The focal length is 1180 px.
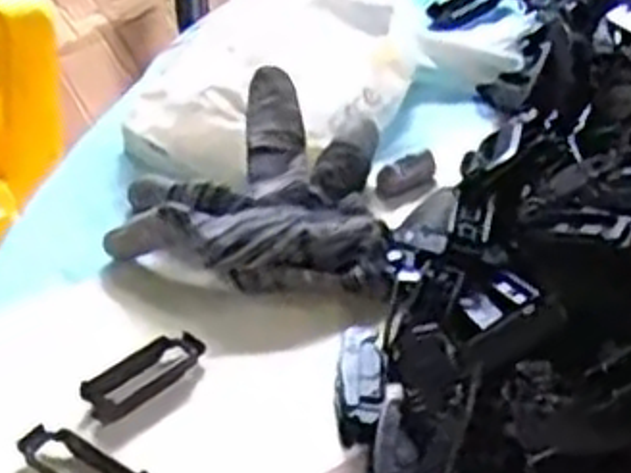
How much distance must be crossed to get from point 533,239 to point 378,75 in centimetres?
16.1

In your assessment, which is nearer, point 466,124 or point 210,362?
point 210,362

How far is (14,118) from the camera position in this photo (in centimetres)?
130.9

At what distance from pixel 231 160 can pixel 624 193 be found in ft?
0.58

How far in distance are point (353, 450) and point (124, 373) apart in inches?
3.64

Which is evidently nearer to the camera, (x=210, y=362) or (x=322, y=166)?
(x=210, y=362)

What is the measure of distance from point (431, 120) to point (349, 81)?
5.1cm

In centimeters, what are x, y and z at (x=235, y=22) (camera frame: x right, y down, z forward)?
(-4.1, -10.9, 60.3)

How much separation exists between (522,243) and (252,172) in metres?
0.12

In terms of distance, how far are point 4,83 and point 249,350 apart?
0.89 m

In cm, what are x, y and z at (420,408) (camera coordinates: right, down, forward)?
(3.7, 6.0, 41.3)

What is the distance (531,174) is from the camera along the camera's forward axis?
0.53 meters

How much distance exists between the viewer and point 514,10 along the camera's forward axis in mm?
691

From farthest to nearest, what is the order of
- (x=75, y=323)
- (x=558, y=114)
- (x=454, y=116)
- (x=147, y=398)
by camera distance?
(x=454, y=116) → (x=558, y=114) → (x=75, y=323) → (x=147, y=398)

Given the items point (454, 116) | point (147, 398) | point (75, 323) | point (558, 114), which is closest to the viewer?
point (147, 398)

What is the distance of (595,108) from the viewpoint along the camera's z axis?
543mm

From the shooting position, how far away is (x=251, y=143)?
528 mm

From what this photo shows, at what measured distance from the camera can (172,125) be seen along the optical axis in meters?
0.55

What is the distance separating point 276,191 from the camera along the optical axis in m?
0.52

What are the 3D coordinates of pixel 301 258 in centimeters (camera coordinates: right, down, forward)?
(-0.6, 0.9, 48.6)

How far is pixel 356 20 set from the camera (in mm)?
613

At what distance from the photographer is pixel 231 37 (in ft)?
1.92

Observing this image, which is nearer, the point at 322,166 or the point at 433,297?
the point at 433,297
